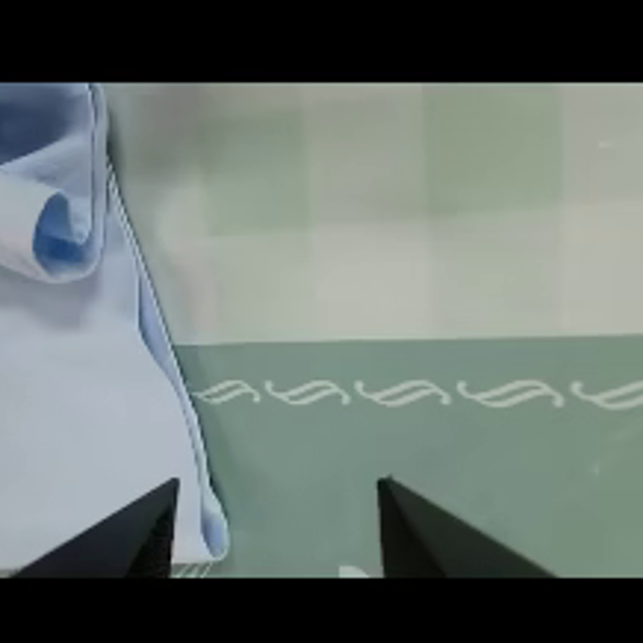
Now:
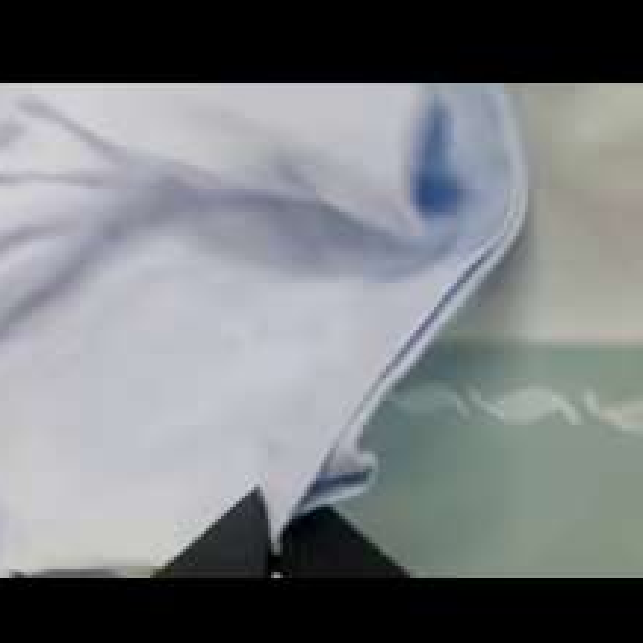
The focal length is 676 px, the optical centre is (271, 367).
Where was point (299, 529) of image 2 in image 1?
on the gripper
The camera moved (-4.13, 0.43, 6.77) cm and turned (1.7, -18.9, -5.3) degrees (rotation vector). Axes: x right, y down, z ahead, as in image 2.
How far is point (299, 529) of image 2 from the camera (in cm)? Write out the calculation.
Match in image 1: it moves with the camera, so can't triangulate
Depth by eye ≈ 16.1 cm
